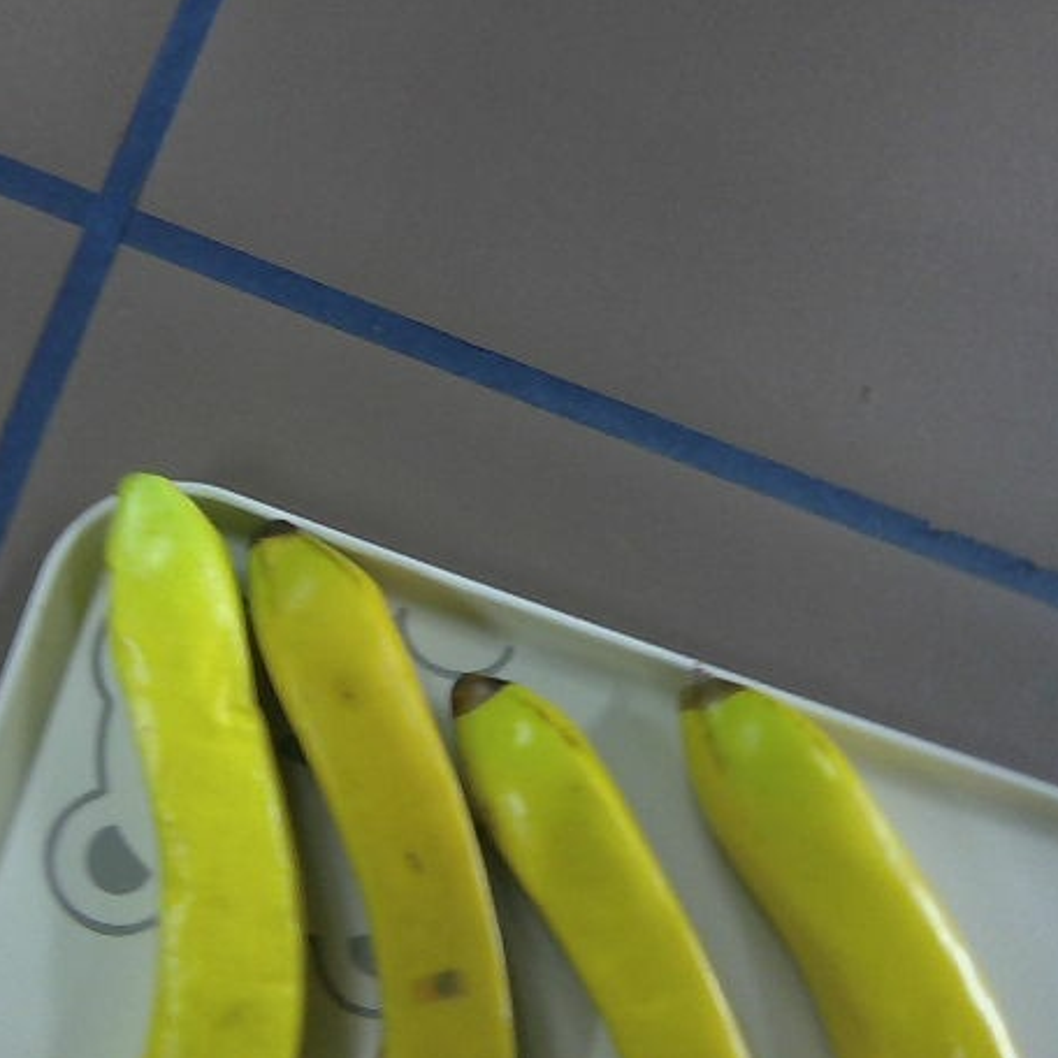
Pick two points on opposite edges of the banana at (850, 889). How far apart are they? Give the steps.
Actual size ~ 3.4 cm
Edges: (779, 927), (910, 858)
Apparent size = sqrt((910 - 779)**2 + (927 - 858)**2) = 148 px
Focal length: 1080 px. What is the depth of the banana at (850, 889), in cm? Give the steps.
Depth = focal length * actual size / apparent size = 1080 * 3.4 / 148 = 24.8 cm
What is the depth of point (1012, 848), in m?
0.288
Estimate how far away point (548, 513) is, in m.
0.285
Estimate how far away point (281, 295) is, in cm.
28.4
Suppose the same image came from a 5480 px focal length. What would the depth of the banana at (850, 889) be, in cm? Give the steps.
Depth = focal length * actual size / apparent size = 5480 * 3.4 / 148 = 125.9 cm
